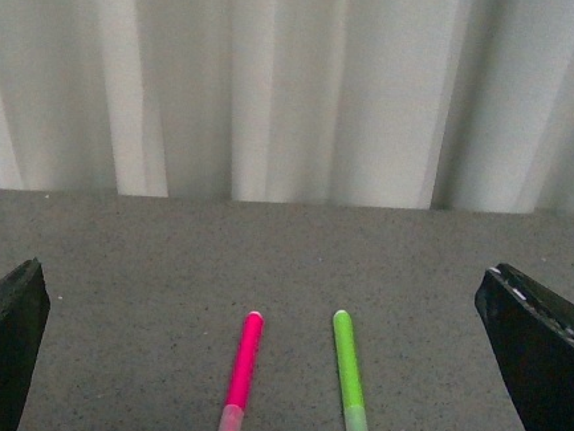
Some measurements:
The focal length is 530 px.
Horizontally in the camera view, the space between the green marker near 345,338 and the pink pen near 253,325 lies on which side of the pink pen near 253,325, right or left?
right
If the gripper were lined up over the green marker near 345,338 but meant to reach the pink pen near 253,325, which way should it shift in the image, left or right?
left
